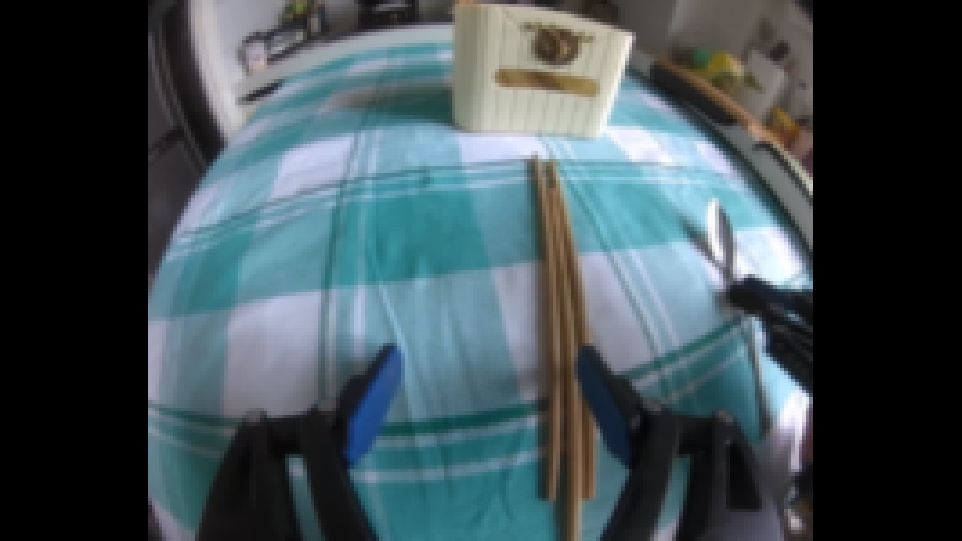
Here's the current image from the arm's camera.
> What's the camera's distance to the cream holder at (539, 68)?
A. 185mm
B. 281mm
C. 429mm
A
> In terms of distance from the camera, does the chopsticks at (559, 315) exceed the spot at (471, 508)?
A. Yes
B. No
A
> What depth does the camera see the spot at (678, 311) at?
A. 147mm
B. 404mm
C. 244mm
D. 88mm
A
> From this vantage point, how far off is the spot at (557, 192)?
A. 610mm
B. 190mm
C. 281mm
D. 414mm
B
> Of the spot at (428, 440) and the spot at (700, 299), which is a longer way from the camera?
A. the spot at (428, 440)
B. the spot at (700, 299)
B
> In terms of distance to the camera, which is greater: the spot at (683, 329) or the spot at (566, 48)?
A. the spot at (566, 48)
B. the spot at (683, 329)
A
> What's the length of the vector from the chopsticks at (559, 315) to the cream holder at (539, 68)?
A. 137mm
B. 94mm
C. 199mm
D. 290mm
C
